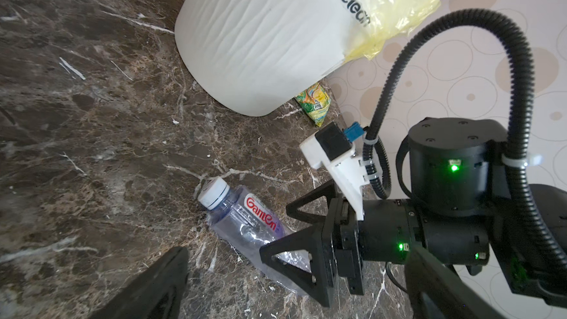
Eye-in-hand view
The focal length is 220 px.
Where is the white ribbed bin @ (x=262, y=34) left-right relative to the gripper fingers, and how far?
[1] right by 1.4 inches
[2] left by 1.4 inches
=> [2] left by 1.4 inches
How far must the jaws travel forward to reach the level of the white ribbed bin @ (x=262, y=34)?
[1] 17.1 inches
[2] 8.5 inches
[3] 34.4 inches
=> [2] 8.5 inches
For alignment with the white ribbed bin @ (x=262, y=34), how much vertical motion in the tool frame does the gripper need?
[1] down by 2.8 inches
[2] up by 2.8 inches
=> [2] up by 2.8 inches
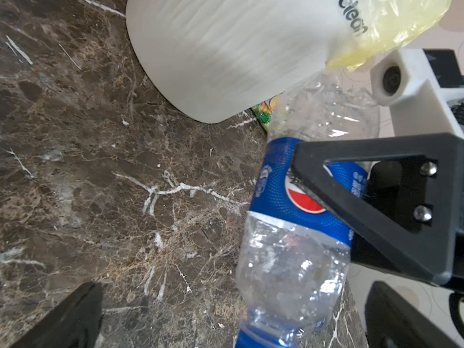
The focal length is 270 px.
Where is the shiny blue label @ (x=279, y=189) left-right relative to the gripper fingers, and how far?
[1] left by 1.0 inches
[2] right by 1.0 inches
=> [2] right by 1.0 inches
How far must the jaws travel forward to reach the level of the bottle @ (x=291, y=270)?
[1] 1.1 inches
[2] 2.3 inches
=> [1] 1.1 inches
For alignment with the bin @ (x=226, y=33), how much vertical motion in the tool frame does the gripper need?
[1] up by 2.5 inches
[2] down by 2.5 inches
=> [1] up by 2.5 inches
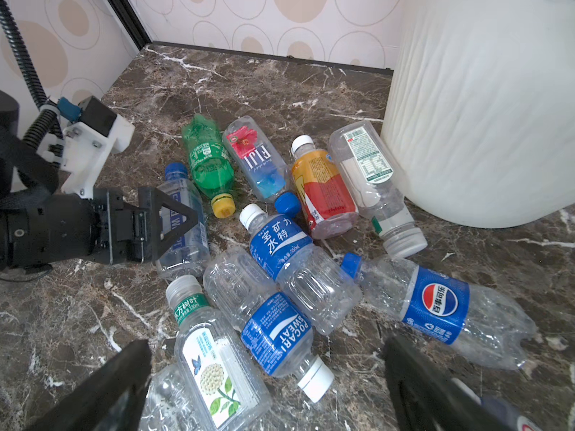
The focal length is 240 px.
Where is the Pocari Sweat bottle @ (x=276, y=335) left-right relative to the gripper fingers, and how far (inches)?
=> Right by 0.4 inches.
How far must the jaws travel forward to reach the level of the Pocari Sweat bottle @ (x=276, y=335)?
[1] 5.7 inches
[2] 3.5 inches
=> [2] 3.5 inches
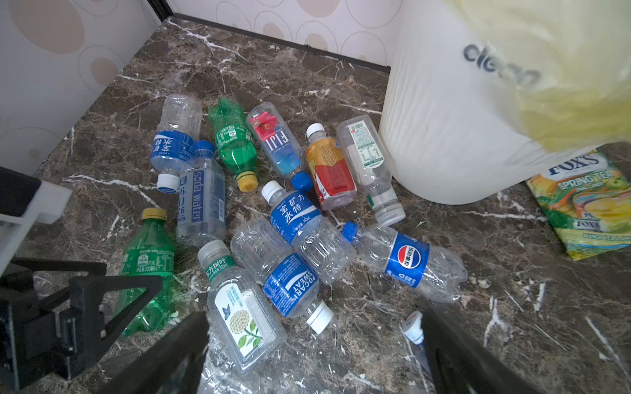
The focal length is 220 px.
Where is the pocari bottle @ (x=287, y=283) left-right relative to the gripper fingers, and how far?
[1] left by 1.2 inches
[2] right by 1.2 inches
=> [1] left by 1.2 inches
How far must the jaws travel forward to reach the level of the pocari bottle @ (x=287, y=283)?
[1] 3.5 inches
[2] 5.2 inches
[3] 2.4 inches
[4] 1.6 inches
=> [2] 5.2 inches
